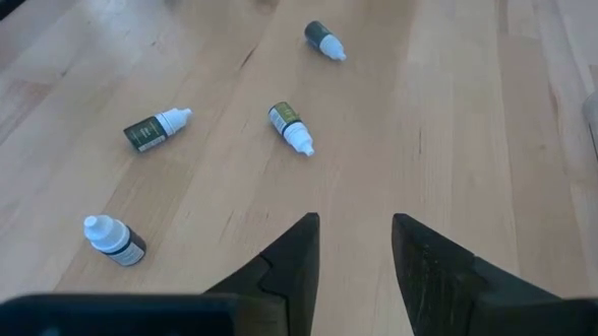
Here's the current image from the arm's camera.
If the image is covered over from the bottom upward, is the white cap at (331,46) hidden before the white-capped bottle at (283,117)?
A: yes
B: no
B
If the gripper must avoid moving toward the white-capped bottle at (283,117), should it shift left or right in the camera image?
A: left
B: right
B
